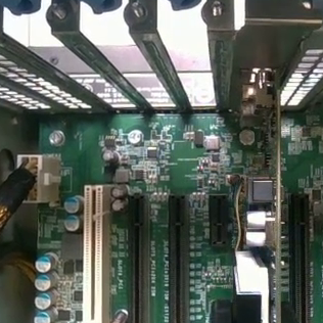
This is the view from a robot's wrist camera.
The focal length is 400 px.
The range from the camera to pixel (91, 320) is 204 mm.
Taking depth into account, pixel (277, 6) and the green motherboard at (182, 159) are 121 mm apart.
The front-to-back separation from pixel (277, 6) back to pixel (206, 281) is 107 mm.
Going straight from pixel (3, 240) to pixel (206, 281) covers 99 mm.
